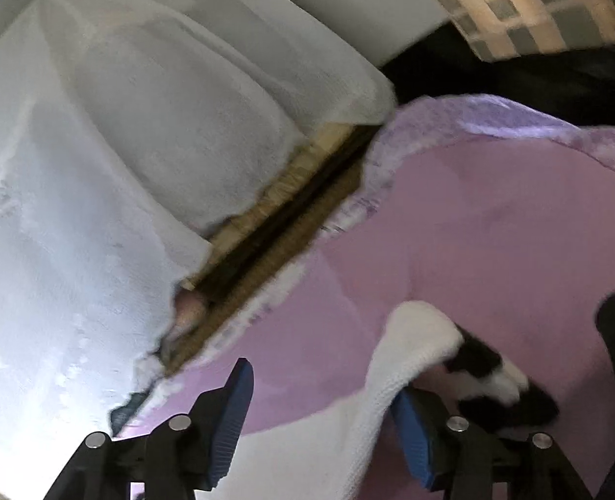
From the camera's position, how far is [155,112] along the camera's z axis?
1.407ft

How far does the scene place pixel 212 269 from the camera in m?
0.497

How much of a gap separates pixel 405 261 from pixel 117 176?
0.463m

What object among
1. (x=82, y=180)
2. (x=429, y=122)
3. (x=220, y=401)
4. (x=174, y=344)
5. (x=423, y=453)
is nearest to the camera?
(x=423, y=453)

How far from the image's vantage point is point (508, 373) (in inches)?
3.40

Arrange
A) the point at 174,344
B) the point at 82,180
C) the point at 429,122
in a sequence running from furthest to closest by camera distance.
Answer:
1. the point at 174,344
2. the point at 82,180
3. the point at 429,122

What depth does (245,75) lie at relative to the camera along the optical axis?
45.6 cm

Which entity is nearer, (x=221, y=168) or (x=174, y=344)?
(x=221, y=168)

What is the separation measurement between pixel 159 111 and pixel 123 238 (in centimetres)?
22.2

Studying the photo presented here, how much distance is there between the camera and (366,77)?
0.460 m

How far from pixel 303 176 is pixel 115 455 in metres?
0.471

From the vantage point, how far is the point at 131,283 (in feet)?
1.515

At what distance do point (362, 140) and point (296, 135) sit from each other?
11.1cm

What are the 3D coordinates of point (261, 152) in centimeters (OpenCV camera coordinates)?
(-7.6, -16.1, 47.6)

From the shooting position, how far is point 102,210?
429 mm

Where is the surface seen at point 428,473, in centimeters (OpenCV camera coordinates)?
(3.0, 5.4, 5.5)

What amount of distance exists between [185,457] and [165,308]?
19.43 inches

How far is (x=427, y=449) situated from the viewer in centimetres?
6.1

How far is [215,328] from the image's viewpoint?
47.3cm

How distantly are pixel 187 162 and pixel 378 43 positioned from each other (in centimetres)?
37.3

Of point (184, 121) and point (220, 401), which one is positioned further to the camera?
point (184, 121)

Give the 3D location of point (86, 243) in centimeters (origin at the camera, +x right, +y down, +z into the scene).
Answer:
(-40.1, -2.5, 44.1)

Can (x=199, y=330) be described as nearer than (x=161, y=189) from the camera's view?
No
